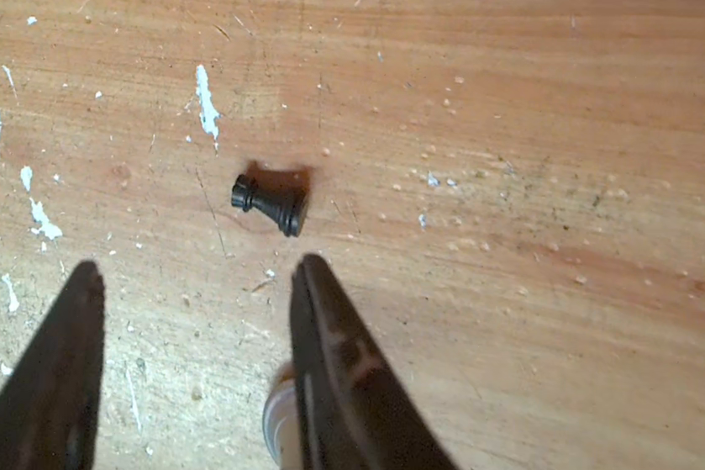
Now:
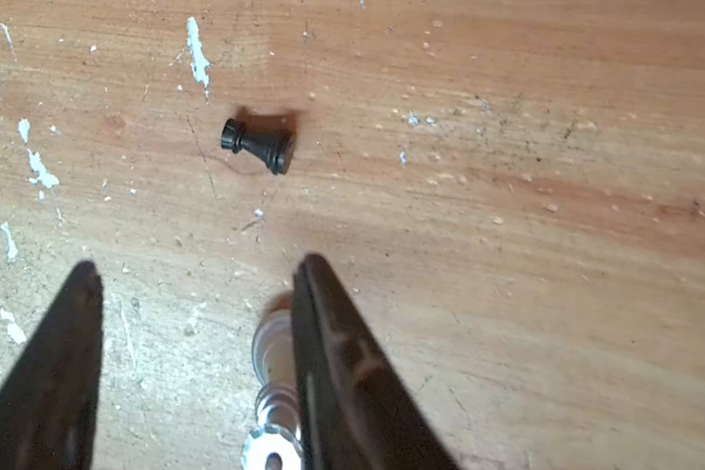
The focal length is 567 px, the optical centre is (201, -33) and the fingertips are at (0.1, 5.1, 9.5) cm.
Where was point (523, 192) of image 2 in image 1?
[549, 262]
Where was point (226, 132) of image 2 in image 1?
[236, 189]
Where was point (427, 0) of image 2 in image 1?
[448, 55]
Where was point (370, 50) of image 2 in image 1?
[388, 106]
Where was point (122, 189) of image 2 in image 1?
[127, 243]
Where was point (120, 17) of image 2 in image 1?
[126, 62]
